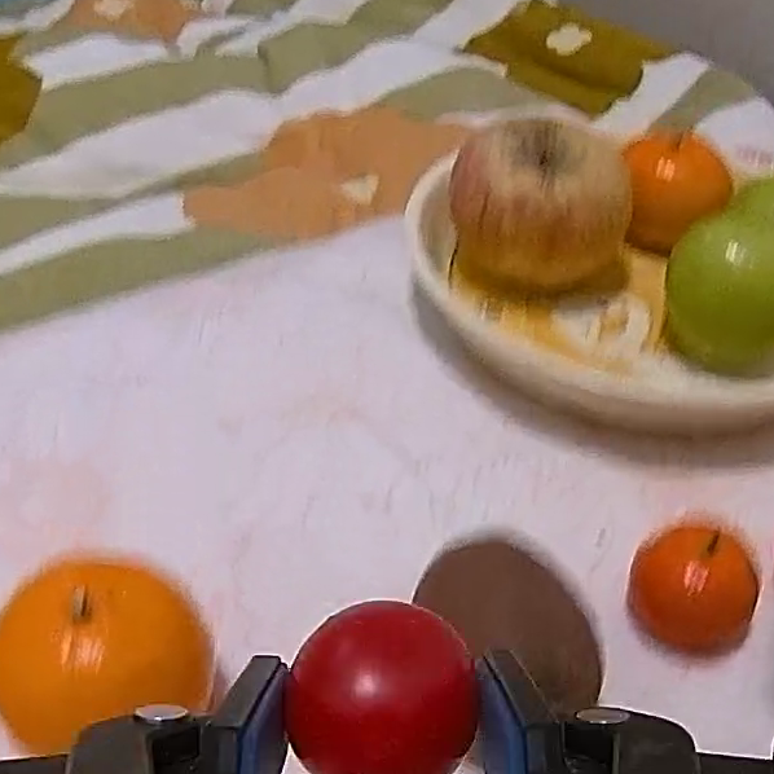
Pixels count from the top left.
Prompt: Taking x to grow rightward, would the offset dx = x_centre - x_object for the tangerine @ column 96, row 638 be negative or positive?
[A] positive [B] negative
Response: [A]

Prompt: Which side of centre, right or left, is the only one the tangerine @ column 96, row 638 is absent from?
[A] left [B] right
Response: [B]

